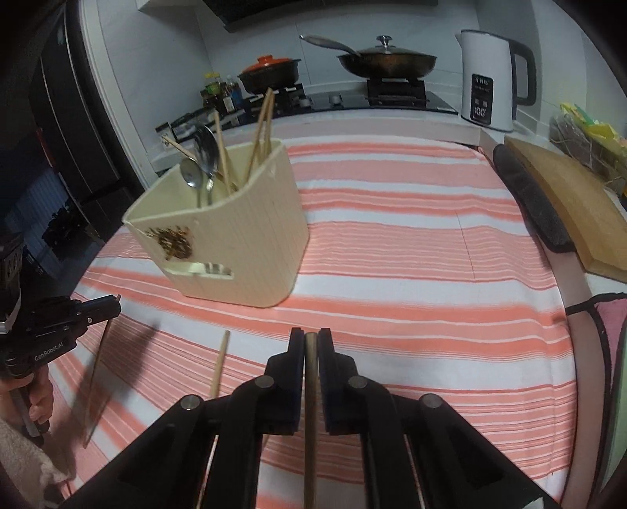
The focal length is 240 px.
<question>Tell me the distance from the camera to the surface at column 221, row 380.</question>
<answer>192 millimeters</answer>
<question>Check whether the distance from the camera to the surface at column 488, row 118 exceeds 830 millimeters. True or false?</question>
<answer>false</answer>
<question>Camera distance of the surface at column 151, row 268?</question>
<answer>326 millimeters</answer>
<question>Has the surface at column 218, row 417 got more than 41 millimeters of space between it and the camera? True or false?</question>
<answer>true</answer>
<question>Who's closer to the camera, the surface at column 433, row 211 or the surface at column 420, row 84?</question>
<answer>the surface at column 433, row 211</answer>
